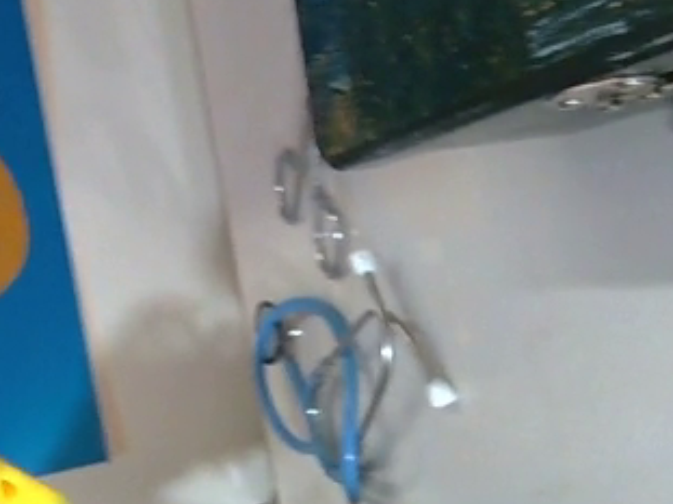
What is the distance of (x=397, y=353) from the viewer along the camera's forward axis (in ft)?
1.443

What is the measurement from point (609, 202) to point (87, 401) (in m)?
0.537

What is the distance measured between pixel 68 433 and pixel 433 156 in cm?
45.8

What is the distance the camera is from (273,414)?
23.78 inches

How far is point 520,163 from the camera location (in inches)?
12.51

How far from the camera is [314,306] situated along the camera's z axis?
0.535 metres

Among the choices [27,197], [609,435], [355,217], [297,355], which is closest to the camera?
[609,435]

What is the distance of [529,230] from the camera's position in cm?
31.9

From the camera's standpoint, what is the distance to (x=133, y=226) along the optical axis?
726 mm

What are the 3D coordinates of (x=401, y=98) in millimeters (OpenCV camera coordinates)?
(15, -37, 213)

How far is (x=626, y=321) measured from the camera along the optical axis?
27.7cm

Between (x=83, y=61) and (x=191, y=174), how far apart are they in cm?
13.0

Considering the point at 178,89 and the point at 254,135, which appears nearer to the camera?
the point at 254,135

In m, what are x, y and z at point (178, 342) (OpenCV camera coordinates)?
(-0.138, 0.080, 0.731)

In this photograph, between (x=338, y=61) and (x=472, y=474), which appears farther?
(x=472, y=474)

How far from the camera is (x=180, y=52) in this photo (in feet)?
2.468

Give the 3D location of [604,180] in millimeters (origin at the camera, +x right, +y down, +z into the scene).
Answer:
(84, -22, 277)

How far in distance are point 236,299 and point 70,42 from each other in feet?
0.854

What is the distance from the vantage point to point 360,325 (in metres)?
0.466

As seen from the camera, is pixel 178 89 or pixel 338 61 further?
pixel 178 89

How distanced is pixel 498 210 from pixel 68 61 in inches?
19.73

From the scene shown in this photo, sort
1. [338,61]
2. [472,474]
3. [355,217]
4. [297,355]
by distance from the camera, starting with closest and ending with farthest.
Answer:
[338,61], [472,474], [355,217], [297,355]

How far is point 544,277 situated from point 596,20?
0.177 metres
